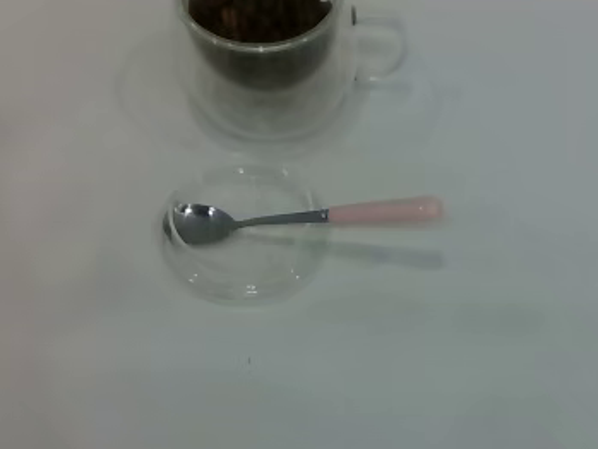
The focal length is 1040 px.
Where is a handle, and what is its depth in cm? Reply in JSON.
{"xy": [412, 209], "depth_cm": 55.6}
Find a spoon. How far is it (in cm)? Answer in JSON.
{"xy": [203, 225], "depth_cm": 54.6}
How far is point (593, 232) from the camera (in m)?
0.557
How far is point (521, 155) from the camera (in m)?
0.579
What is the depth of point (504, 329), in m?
0.526
